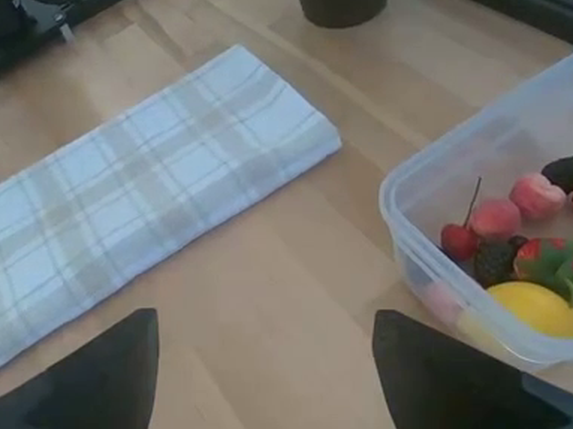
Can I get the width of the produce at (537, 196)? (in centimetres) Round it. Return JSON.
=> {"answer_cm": 3}
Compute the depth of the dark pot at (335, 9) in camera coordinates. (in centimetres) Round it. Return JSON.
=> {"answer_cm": 45}
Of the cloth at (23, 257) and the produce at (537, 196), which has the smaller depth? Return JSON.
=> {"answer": "produce"}
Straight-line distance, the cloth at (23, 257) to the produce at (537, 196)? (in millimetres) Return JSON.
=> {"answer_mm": 364}
